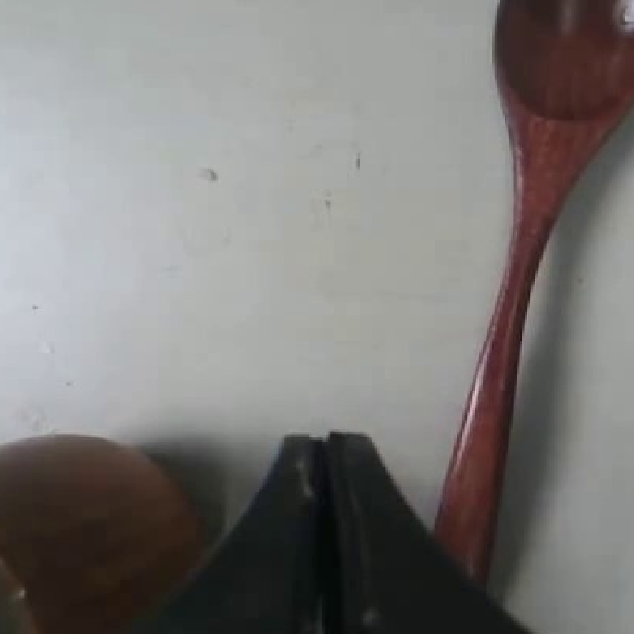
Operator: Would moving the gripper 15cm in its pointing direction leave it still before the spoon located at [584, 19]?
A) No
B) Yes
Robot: A)
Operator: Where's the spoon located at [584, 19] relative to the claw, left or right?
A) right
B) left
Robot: A)
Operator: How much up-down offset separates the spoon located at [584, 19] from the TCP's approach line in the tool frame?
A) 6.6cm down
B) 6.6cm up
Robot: B)
